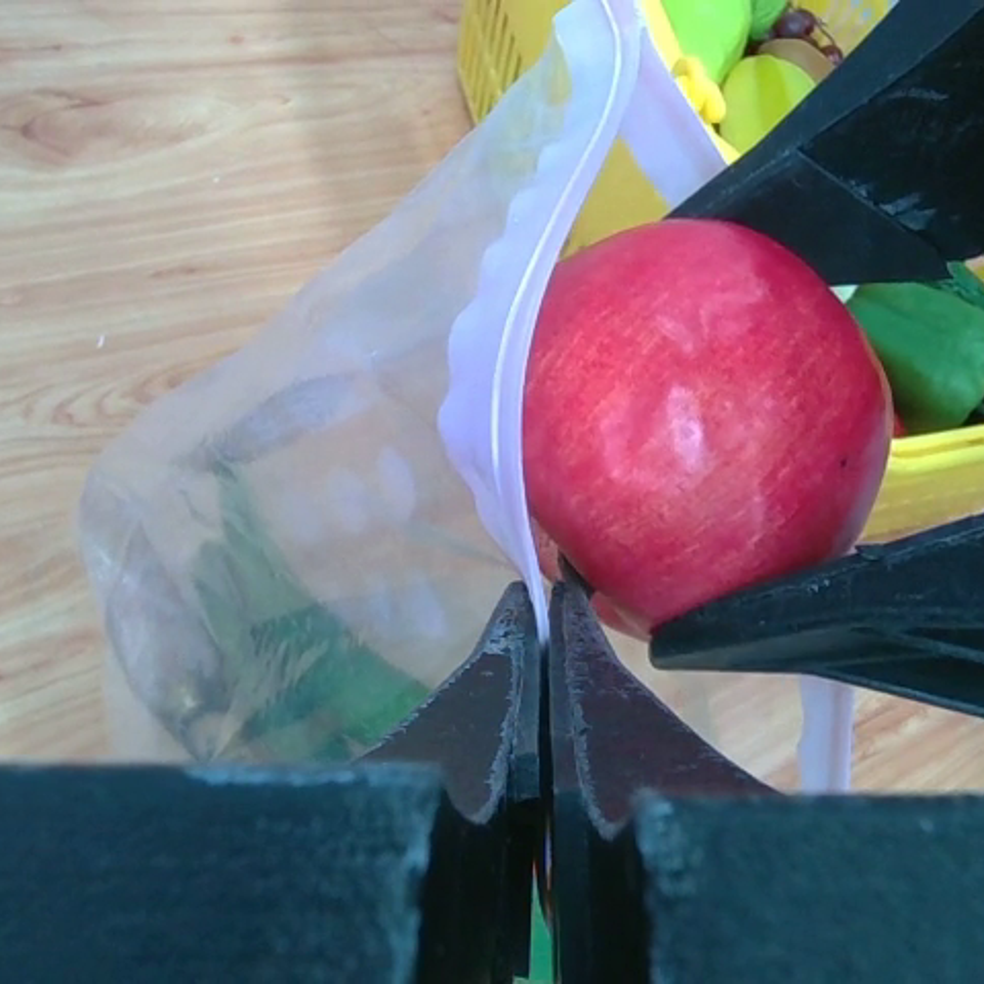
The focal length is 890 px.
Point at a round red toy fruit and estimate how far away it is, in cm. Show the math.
Location: (704, 411)
Endpoints: (621, 235), (762, 578)
Span in pixels = √((762 − 621)² + (578 − 235)²) = 371 px
Real span ≈ 6.0 cm
Depth = focal length × real span / span in pixels = 890 × 6.0 / 371 = 14.4 cm
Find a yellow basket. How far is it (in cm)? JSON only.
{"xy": [958, 472], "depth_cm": 28.9}
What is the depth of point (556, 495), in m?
0.135
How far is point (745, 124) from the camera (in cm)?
46.0
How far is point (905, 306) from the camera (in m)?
0.447
